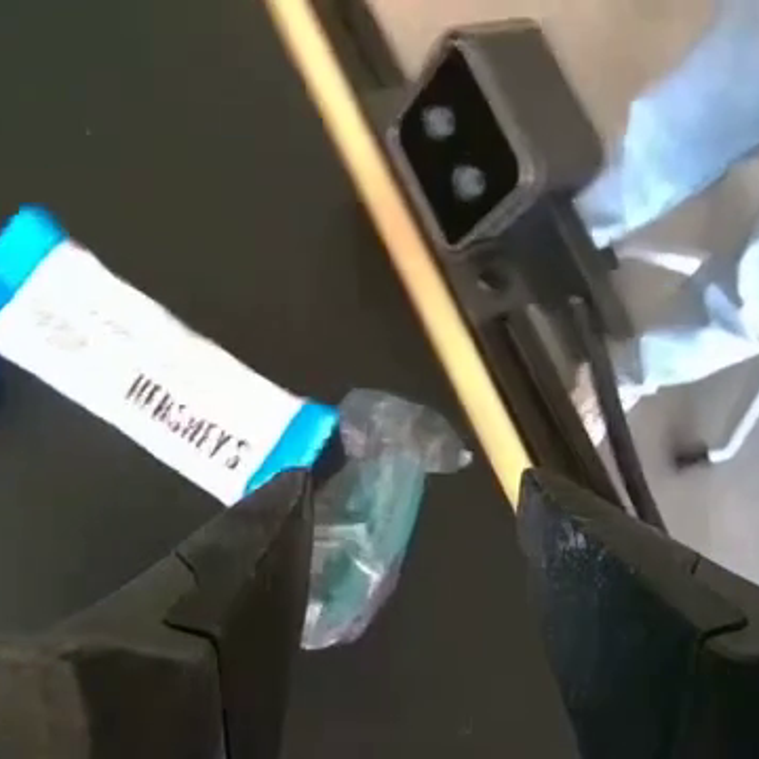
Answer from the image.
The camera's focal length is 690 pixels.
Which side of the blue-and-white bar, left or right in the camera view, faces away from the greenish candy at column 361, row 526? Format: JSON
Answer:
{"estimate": "left"}
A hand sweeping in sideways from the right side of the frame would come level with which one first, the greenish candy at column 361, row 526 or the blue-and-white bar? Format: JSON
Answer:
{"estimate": "the greenish candy"}
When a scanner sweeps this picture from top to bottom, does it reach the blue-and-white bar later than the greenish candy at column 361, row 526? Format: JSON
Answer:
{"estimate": "no"}
